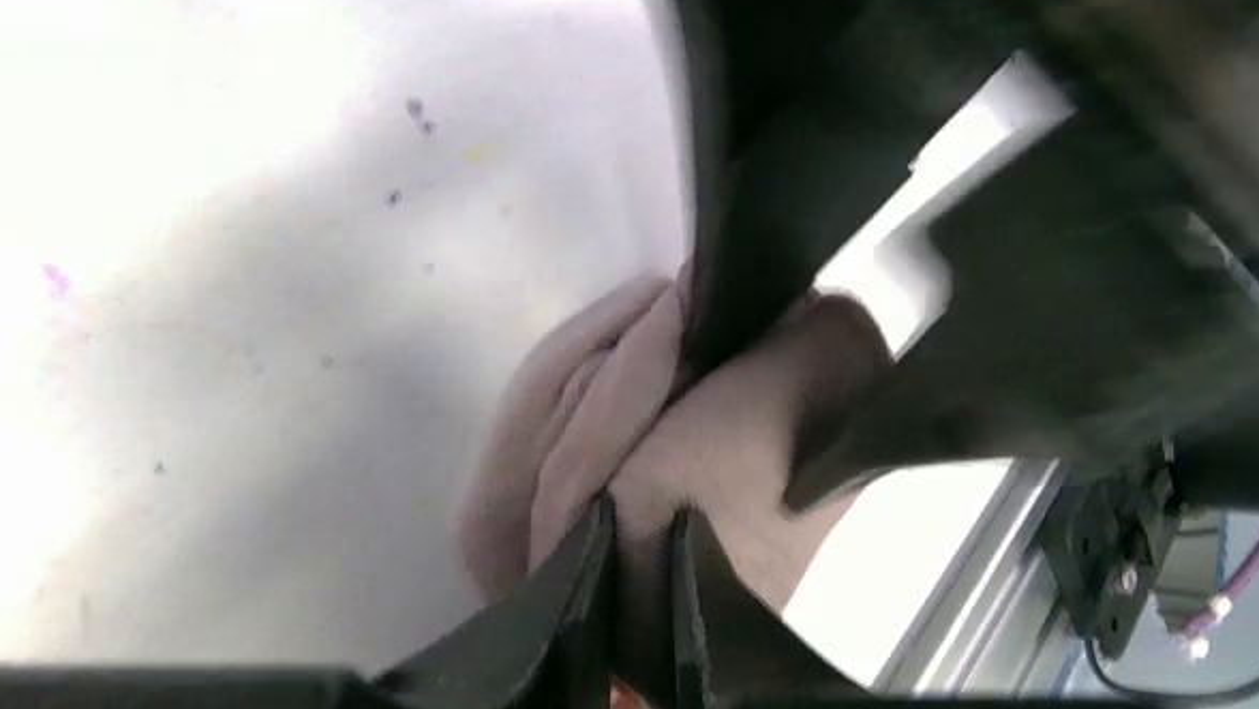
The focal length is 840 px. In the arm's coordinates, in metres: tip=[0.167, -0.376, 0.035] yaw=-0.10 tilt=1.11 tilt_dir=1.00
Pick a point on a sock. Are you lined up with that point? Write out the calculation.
Sock: at (559, 427)
Going straight down, the gripper lands at: (648, 522)
Gap right in the image ≈ -0.009 m
Gap up in the image ≈ 0.017 m
Image right, in the arm's axes = (cos(yaw), sin(yaw)) = (cos(-0.10), sin(-0.10)) = (0.995, -0.100)
Image up, in the arm's axes = (-sin(yaw), cos(yaw)) = (0.100, 0.995)
Move = gap right · image right + gap up · image up = -0.009 · (0.995, -0.100) + 0.017 · (0.100, 0.995) = (-0.007, 0.018) m
Target = tip + move = (0.167, -0.376) + (-0.007, 0.018) = (0.160, -0.358) m
Length of the move = √((-0.007)² + 0.018²) = 0.019 m
Lined up (within 0.02 m)? 0.019 < 0.02, so yes
